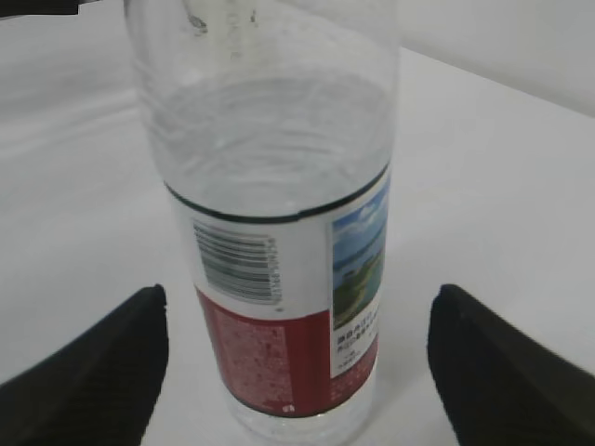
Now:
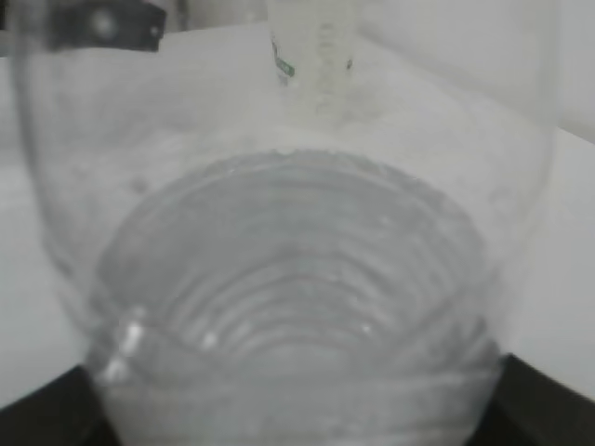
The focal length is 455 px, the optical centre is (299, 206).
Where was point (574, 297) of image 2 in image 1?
[444, 176]
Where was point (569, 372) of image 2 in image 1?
[440, 221]
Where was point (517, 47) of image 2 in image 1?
out of view
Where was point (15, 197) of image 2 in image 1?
out of view
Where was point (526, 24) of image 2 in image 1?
out of view
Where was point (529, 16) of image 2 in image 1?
out of view
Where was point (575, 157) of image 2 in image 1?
[448, 81]
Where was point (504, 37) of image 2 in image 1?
out of view
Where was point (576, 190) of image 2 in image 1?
[448, 104]
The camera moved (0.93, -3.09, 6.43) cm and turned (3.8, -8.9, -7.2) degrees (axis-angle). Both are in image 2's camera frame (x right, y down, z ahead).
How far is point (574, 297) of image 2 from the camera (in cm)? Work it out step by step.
Same point in image 1: (444, 176)
Lens distortion: small
With the camera's turn undone = (444, 176) rotated by (-3.8, 8.9, 7.2) degrees = (527, 229)
Shift in y = 229 - 297 = -68 px
Pixels from centre = 229 - 206 = 23 px
Depth = (focal length · move down - pixels from centre · move ahead) / shift = (455 · (-3.09) - 23 · 6.43) / (-68) = (-1405.95 - 147.89) / (-68) = -1553.84 / (-68) = 22.9 cm
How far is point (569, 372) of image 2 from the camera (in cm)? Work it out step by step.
Same point in image 1: (440, 221)
Lens distortion: small
With the camera's turn undone = (440, 221) rotated by (-3.8, 8.9, 7.2) degrees = (518, 277)
Shift in y = 277 - 372 = -95 px
Pixels from centre = 277 - 206 = 71 px
Depth = (focal length · move down - pixels from centre · move ahead) / shift = (455 · (-3.09) - 71 · 6.43) / (-95) = (-1405.95 - 456.53) / (-95) = -1862.48 / (-95) = 19.6 cm
